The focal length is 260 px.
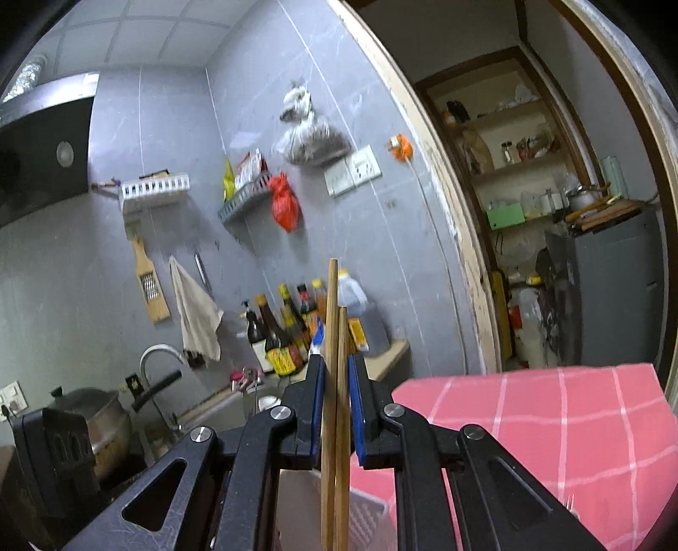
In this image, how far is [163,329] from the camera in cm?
70.2

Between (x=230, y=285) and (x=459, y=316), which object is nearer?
(x=459, y=316)

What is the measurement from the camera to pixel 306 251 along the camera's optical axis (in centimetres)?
85.5

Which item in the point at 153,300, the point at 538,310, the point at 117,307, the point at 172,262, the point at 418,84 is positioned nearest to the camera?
the point at 117,307

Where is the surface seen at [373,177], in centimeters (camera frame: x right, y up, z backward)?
(10.1, 30.8, -62.6)

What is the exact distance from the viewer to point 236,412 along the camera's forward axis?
72.7 centimetres

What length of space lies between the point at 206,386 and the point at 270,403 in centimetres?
27.5

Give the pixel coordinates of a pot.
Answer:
(102,424)

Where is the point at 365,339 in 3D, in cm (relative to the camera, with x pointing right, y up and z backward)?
(8.2, -11.9, -68.9)

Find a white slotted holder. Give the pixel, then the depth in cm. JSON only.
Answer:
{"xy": [369, 517], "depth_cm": 13.5}

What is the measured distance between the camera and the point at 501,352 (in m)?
0.63

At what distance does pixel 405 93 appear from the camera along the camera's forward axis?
49.6 cm

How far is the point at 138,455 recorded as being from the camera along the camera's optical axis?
1.344ft

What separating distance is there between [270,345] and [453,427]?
582 mm

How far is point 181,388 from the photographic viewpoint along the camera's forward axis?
70.8 cm

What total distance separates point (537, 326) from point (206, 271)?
1683 mm

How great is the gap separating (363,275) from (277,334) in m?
0.31

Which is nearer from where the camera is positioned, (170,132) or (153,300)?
(153,300)

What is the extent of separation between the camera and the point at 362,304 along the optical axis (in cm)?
68.9
